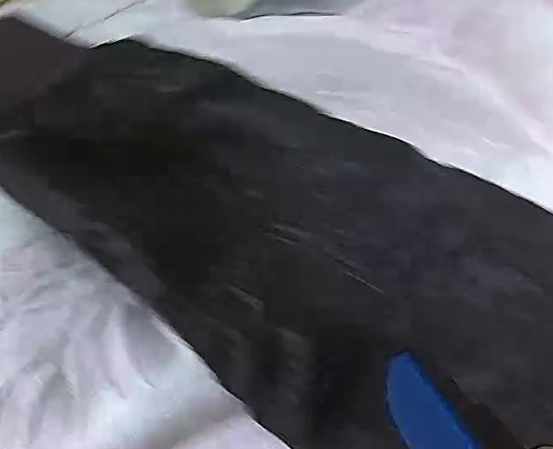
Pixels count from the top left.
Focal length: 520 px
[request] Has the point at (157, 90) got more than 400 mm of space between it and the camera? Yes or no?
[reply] no
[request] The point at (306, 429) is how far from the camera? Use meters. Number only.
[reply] 0.165
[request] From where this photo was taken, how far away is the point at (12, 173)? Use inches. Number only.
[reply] 7.5
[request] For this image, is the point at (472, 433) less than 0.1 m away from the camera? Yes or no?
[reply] yes
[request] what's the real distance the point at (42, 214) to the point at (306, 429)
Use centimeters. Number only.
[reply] 12.8
